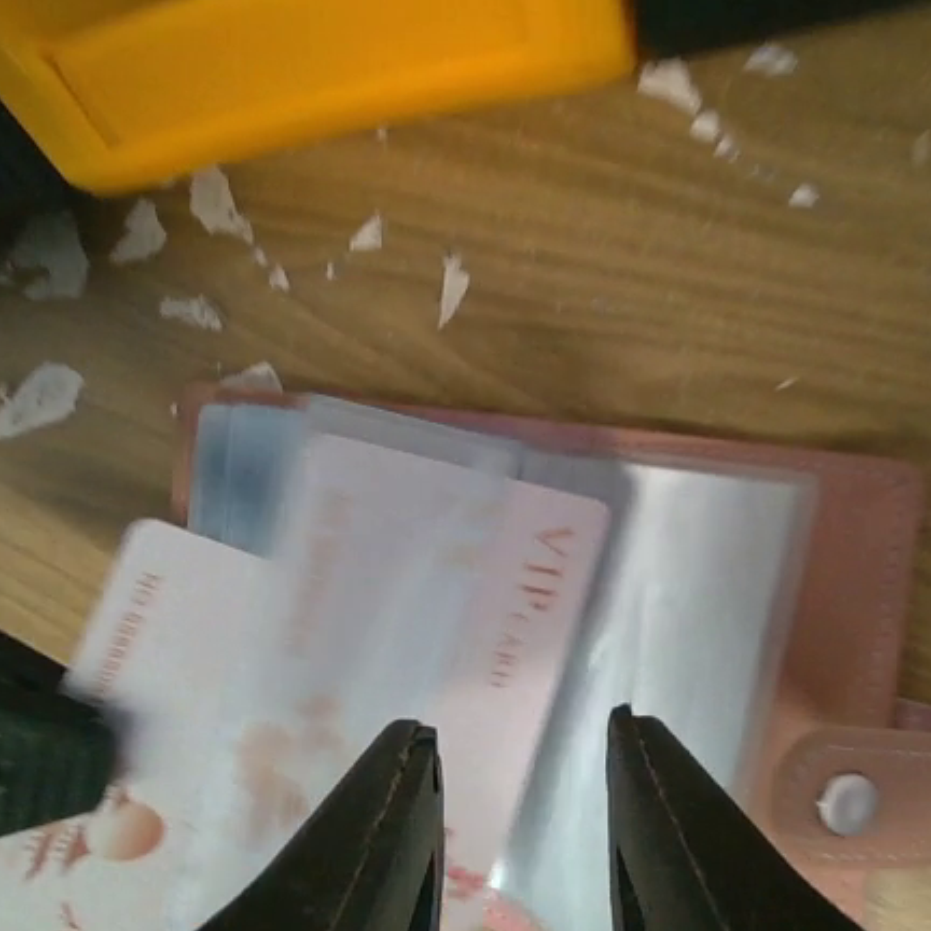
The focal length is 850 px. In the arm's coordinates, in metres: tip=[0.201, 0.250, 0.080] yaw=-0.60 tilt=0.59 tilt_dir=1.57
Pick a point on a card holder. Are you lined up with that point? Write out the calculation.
Card holder: pixel (865, 785)
Spot straight below the gripper: (650, 660)
Gap right in the image ≈ 0.037 m
Gap up in the image ≈ -0.013 m
Image right, in the arm's axes = (cos(yaw), sin(yaw)) = (cos(-0.60), sin(-0.60)) = (0.825, -0.565)
Image up, in the arm's axes = (-sin(yaw), cos(yaw)) = (0.565, 0.825)
Move = gap right * image right + gap up * image up = 0.037 * (0.825, -0.565) + (-0.013) * (0.565, 0.825) = (0.023, -0.032) m
New position = tip + move = (0.201, 0.250) + (0.023, -0.032) = (0.224, 0.218) m
Length of the move = sqrt(0.023^2 + (-0.032)^2) = 0.039 m
Lined up (within 0.02 m)? 0.039 >= 0.02, so no
